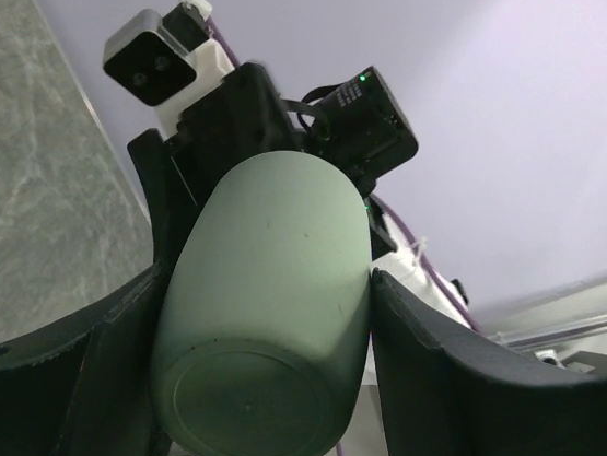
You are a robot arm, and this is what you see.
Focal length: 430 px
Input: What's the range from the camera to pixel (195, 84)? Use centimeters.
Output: 24.7
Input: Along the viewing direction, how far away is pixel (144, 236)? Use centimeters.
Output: 72.9
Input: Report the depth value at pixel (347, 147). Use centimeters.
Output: 29.2
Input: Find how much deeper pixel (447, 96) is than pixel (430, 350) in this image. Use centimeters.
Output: 64.2
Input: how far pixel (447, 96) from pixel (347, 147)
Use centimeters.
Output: 50.9
